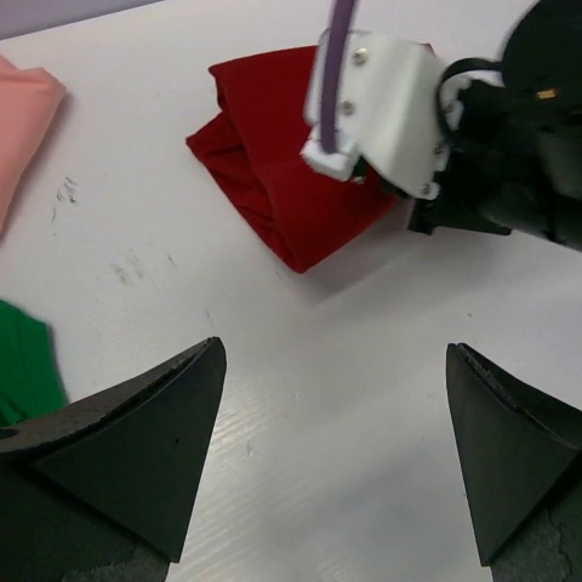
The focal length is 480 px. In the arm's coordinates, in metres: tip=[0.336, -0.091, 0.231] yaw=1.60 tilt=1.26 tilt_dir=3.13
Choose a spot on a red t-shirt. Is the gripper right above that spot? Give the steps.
Red t-shirt: at (274, 163)
Spot straight below the gripper: (306, 426)
Error right in the image ≈ -0.035 m
Error up in the image ≈ 0.177 m
Image right, in the arm's axes = (cos(yaw), sin(yaw)) = (cos(1.60), sin(1.60)) = (-0.029, 1.000)
Image up, in the arm's axes = (-sin(yaw), cos(yaw)) = (-1.000, -0.029)
Move = error right × image right + error up × image up = -0.035 × (-0.029, 1.000) + 0.177 × (-1.000, -0.029) = (-0.176, -0.040) m
Goal = tip + move = (0.336, -0.091) + (-0.176, -0.040) = (0.160, -0.131) m
Length of the move = √((-0.176)² + (-0.040)²) = 0.180 m
Lined up (within 0.02 m)? 0.180 ≥ 0.02, so no
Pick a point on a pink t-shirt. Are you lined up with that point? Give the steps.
Pink t-shirt: at (4, 121)
Spot straight below the gripper: (306, 426)
Error right in the image ≈ -0.247 m
Error up in the image ≈ 0.215 m
Image right, in the arm's axes = (cos(yaw), sin(yaw)) = (cos(1.60), sin(1.60)) = (-0.029, 1.000)
Image up, in the arm's axes = (-sin(yaw), cos(yaw)) = (-1.000, -0.029)
Move = error right × image right + error up × image up = -0.247 × (-0.029, 1.000) + 0.215 × (-1.000, -0.029) = (-0.208, -0.253) m
Goal = tip + move = (0.336, -0.091) + (-0.208, -0.253) = (0.128, -0.344) m
Length of the move = √((-0.208)² + (-0.253)²) = 0.328 m
Lined up (within 0.02 m)? 0.328 ≥ 0.02, so no
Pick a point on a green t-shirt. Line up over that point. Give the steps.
Green t-shirt: at (9, 363)
Spot straight below the gripper: (306, 426)
Error right in the image ≈ -0.211 m
Error up in the image ≈ 0.034 m
Image right, in the arm's axes = (cos(yaw), sin(yaw)) = (cos(1.60), sin(1.60)) = (-0.029, 1.000)
Image up, in the arm's axes = (-sin(yaw), cos(yaw)) = (-1.000, -0.029)
Move = error right × image right + error up × image up = -0.211 × (-0.029, 1.000) + 0.034 × (-1.000, -0.029) = (-0.028, -0.212) m
Goal = tip + move = (0.336, -0.091) + (-0.028, -0.212) = (0.308, -0.303) m
Length of the move = √((-0.028)² + (-0.212)²) = 0.214 m
Lined up to begin with (within 0.02 m)? 0.214 ≥ 0.02, so no
